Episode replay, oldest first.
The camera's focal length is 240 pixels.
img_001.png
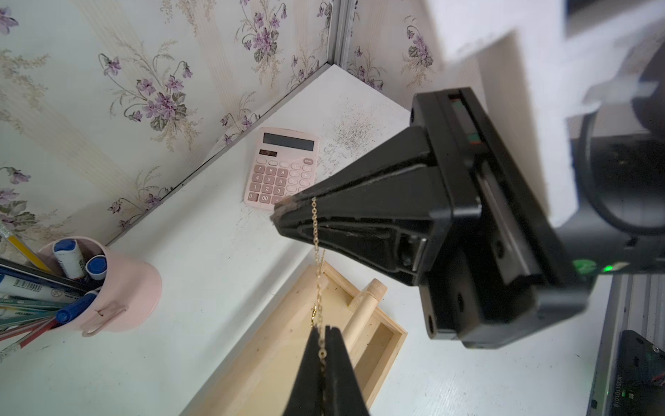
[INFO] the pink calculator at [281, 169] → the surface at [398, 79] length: 38 cm
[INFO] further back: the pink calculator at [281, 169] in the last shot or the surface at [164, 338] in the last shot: The pink calculator at [281, 169] in the last shot
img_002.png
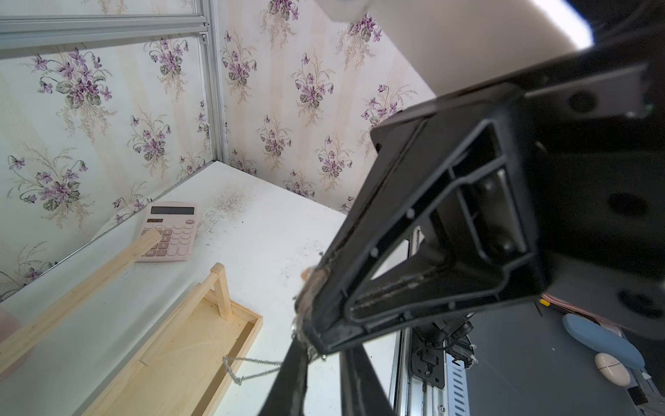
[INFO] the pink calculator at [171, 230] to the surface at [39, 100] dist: 31 cm
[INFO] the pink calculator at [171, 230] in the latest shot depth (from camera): 57 cm
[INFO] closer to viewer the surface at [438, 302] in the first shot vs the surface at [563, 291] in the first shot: The surface at [563, 291] in the first shot
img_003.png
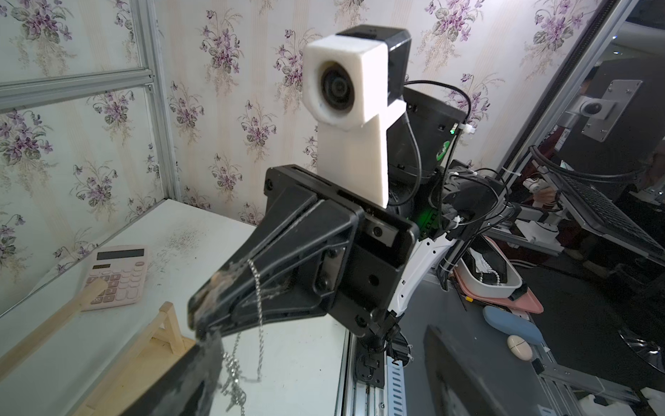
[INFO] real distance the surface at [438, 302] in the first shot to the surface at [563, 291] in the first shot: 5 cm
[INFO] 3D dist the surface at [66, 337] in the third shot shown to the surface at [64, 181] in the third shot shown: 33 cm
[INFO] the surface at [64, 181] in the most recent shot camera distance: 56 cm
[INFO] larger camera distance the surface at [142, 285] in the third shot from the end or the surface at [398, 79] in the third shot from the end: The surface at [398, 79] in the third shot from the end
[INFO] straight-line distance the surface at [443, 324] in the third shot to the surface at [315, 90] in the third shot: 77 cm
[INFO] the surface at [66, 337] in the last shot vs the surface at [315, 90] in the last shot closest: The surface at [315, 90] in the last shot
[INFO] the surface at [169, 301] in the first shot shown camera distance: 36 cm
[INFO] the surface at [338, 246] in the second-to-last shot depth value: 8 cm
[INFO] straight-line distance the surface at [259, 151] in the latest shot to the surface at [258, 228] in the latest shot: 71 cm
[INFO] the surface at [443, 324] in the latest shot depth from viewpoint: 71 cm
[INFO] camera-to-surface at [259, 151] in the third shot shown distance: 78 cm
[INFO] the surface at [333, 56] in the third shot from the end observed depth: 63 cm
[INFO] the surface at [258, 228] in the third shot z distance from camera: 12 cm
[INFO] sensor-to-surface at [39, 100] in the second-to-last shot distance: 40 cm
